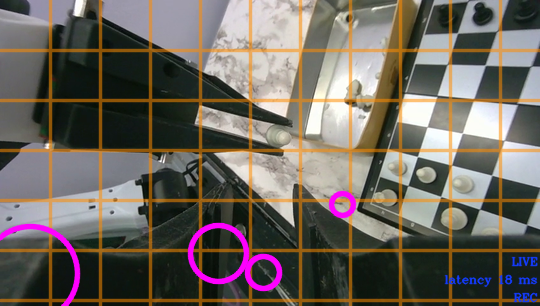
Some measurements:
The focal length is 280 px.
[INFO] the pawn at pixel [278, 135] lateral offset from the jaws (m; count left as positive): -0.010
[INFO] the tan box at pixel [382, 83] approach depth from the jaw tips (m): 0.161
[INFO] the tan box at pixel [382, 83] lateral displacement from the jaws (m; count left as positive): -0.121
